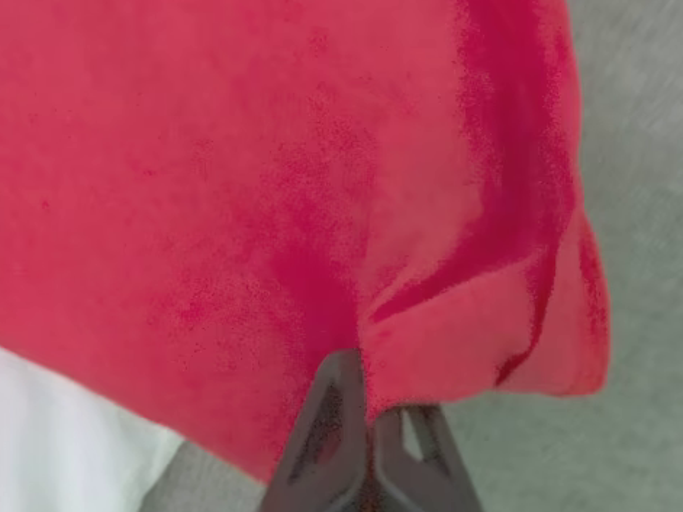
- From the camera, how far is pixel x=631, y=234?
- 14.1 cm.
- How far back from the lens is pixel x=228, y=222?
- 14.1 cm.
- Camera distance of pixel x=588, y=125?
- 14.0 cm.
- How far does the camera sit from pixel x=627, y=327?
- 14.3 cm.
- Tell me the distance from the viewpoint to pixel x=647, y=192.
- 14.0 cm.
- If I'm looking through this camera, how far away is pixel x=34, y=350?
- 14.8 cm.
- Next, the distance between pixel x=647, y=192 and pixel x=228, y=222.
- 8.2 cm.
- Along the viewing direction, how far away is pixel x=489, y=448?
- 14.9 cm.
